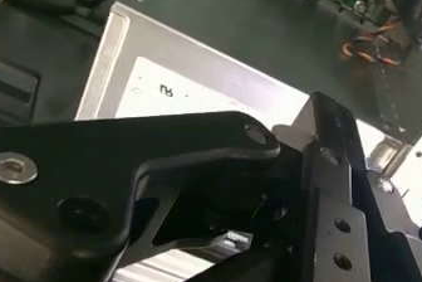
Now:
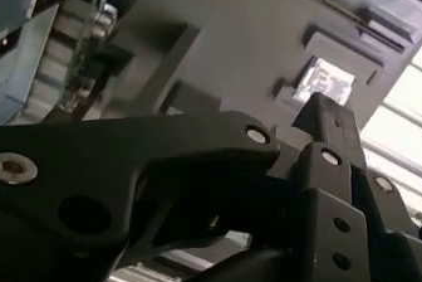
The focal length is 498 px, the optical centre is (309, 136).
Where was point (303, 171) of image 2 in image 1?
on the gripper
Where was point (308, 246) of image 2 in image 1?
on the gripper
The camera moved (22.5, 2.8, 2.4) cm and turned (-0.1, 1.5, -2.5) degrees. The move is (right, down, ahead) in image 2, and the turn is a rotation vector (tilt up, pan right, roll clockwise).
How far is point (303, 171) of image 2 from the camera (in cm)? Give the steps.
In image 1: it moves with the camera, so can't triangulate
Estimated depth ≈ 10.7 cm
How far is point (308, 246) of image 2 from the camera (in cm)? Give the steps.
In image 1: it moves with the camera, so can't triangulate
Estimated depth ≈ 8.1 cm
